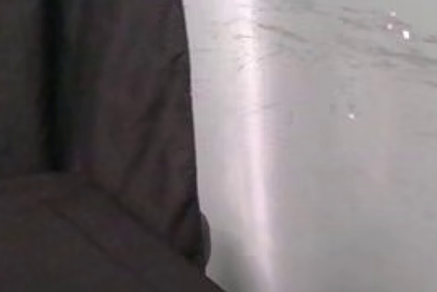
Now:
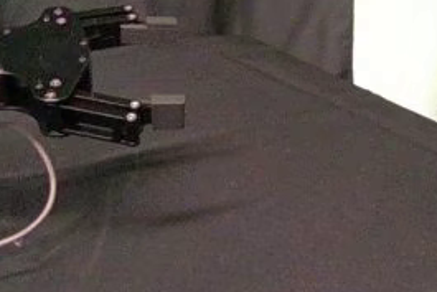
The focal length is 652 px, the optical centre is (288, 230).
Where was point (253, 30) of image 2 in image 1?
[92, 162]
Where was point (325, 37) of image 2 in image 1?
[167, 168]
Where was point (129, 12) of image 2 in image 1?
out of view
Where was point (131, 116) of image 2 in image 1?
out of view
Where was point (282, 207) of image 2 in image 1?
out of view
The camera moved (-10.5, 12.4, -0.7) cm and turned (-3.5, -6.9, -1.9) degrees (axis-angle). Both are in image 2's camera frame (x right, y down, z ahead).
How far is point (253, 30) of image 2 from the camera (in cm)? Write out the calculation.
In image 1: (92, 162)
Lens distortion: small
Without the rotation = (92, 162) rotated by (3.5, 6.9, 1.9) degrees = (177, 119)
Parallax in y = 119 - 30 = 89 px
Pixels from centre = 119 - 230 = -111 px
Depth = (focal length · move down - pixels from centre · move ahead) / parallax = (652 · 12.4 - (-111) · (-0.7)) / 89 = (8084.8 - 77.7) / 89 = 8007.1 / 89 = 90.0 cm
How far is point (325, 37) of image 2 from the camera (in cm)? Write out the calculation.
In image 1: (167, 168)
Lens distortion: small
Without the rotation = (167, 168) rotated by (3.5, 6.9, 1.9) degrees = (249, 126)
Parallax in y = 126 - 37 = 89 px
Pixels from centre = 126 - 230 = -104 px
Depth = (focal length · move down - pixels from centre · move ahead) / parallax = (652 · 12.4 - (-104) · (-0.7)) / 89 = (8084.8 - 72.8) / 89 = 8012 / 89 = 90.0 cm
